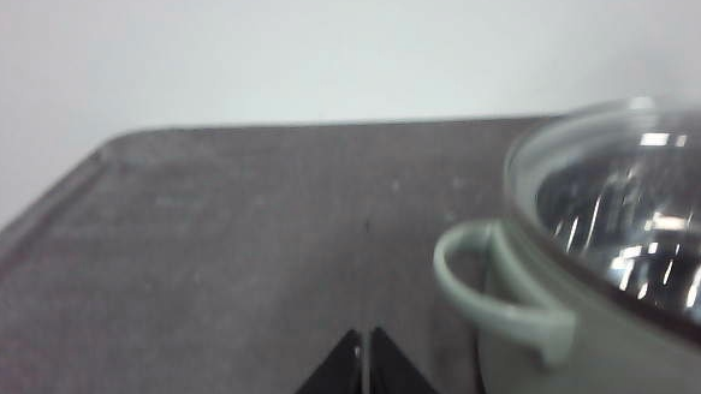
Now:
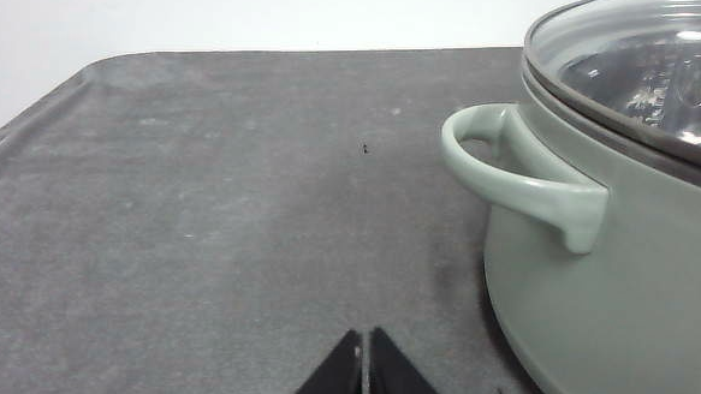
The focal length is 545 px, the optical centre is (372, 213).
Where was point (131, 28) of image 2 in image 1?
[146, 105]
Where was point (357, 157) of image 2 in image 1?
[360, 235]
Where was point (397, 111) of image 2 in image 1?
[396, 186]
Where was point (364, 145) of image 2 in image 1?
[366, 223]
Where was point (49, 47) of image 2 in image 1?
[68, 123]
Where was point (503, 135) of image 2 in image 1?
[488, 250]
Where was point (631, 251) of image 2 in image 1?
[596, 371]
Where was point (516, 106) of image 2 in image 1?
[499, 223]
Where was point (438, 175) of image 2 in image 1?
hidden
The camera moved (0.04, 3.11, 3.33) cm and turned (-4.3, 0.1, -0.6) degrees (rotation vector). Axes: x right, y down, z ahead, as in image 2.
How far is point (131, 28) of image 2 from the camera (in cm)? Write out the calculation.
Match in image 1: (146, 105)
Lens distortion: small
Corrected for the turn = (146, 105) rotated by (4.3, -0.1, 0.6) degrees = (142, 59)
Shift in y = 59 - 28 = 31 px
Pixels from centre = 59 - 213 = -154 px
Depth = (focal length * move down - pixels from centre * move ahead) / shift = (545 * 3.11 - (-154) * 3.33) / 31 = (1694.95 - (-512.82)) / 31 = 2207.77 / 31 = 71.2 cm
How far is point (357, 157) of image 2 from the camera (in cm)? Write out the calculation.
Match in image 1: (360, 235)
Lens distortion: small
Corrected for the turn = (360, 235) rotated by (4.3, -0.1, 0.6) degrees = (359, 194)
Shift in y = 194 - 157 = 37 px
Pixels from centre = 194 - 213 = -19 px
Depth = (focal length * move down - pixels from centre * move ahead) / shift = (545 * 3.11 - (-19) * 3.33) / 37 = (1694.95 - (-63.27)) / 37 = 1758.22 / 37 = 47.5 cm
